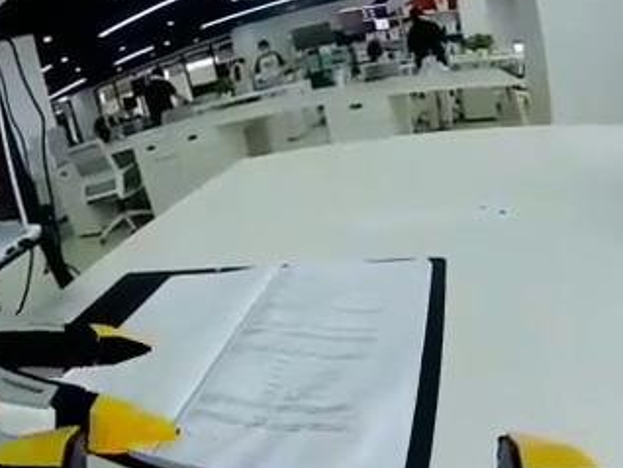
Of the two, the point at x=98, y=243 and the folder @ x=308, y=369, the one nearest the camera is the folder @ x=308, y=369.
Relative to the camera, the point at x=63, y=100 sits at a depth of 194.5 inches.
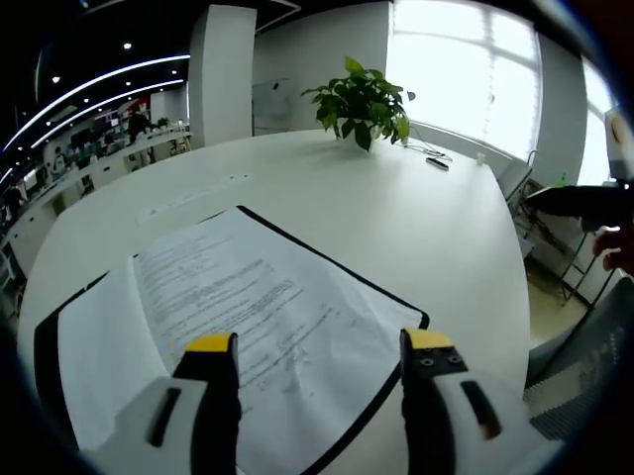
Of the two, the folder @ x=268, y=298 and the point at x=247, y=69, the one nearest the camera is the folder @ x=268, y=298.
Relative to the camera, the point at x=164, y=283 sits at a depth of 6.8 inches.
